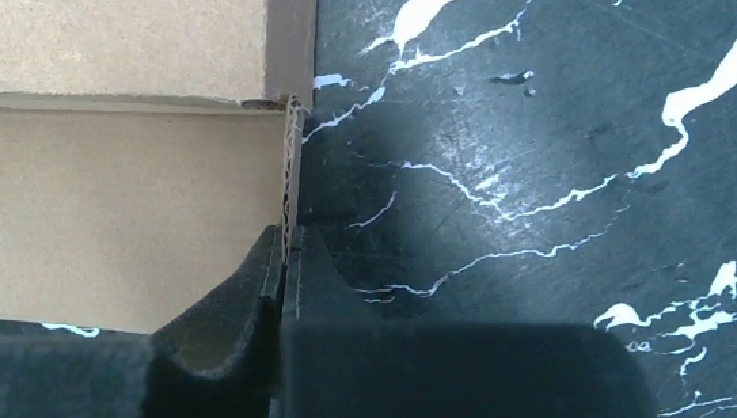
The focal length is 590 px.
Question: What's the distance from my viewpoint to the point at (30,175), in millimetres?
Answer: 159mm

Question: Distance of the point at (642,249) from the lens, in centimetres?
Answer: 16.4cm

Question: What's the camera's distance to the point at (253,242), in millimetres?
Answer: 161mm

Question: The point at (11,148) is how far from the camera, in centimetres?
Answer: 15.7cm

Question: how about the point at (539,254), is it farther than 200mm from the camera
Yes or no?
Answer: no

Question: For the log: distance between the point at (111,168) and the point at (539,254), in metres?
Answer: 0.120m

